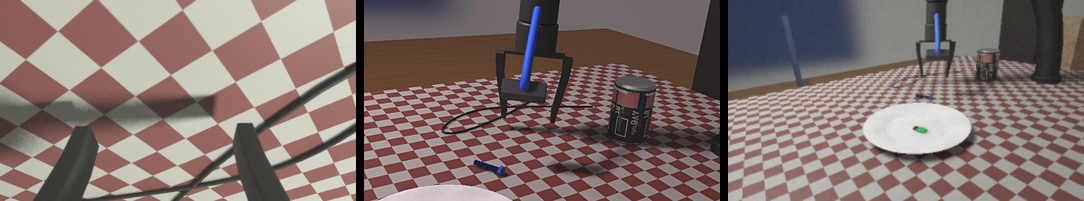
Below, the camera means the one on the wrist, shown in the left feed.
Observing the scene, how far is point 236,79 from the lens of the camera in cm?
14.4

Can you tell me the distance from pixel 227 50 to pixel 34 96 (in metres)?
0.12

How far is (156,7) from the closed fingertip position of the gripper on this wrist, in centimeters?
7.0

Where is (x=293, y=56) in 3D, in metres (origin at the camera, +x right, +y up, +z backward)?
(0.063, 0.024, -0.134)

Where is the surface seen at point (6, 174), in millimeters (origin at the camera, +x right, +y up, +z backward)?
(-148, -64, -212)

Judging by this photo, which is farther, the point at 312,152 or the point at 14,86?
the point at 312,152

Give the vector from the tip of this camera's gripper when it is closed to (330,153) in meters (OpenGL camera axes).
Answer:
(0.135, -0.024, -0.062)

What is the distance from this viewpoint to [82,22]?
11.6 centimetres

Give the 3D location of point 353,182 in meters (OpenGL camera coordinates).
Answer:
(0.173, -0.081, -0.243)

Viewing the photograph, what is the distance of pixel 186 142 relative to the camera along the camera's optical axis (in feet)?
0.61

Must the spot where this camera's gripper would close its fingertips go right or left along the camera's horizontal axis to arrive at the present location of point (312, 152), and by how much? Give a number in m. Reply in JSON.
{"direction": "right", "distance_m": 0.116}

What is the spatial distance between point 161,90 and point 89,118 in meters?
0.06

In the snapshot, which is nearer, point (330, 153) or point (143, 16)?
point (143, 16)

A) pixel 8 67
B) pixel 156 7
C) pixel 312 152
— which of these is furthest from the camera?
pixel 312 152

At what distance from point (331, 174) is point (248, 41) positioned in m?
0.18

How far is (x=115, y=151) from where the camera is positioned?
19.3 cm

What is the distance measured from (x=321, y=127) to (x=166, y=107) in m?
0.12

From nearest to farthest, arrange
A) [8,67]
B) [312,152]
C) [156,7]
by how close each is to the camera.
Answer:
[156,7], [8,67], [312,152]

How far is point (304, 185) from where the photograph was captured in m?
0.24

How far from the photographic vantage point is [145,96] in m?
0.15

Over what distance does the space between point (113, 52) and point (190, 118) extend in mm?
69

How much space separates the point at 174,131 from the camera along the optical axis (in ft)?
0.58

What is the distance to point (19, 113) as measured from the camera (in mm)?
159

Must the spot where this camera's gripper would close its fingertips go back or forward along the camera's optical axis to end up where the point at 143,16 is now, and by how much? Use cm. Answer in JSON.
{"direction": "back", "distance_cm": 2.8}

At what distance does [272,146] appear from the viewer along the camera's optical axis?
19.4 cm

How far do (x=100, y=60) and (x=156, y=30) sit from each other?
35 millimetres
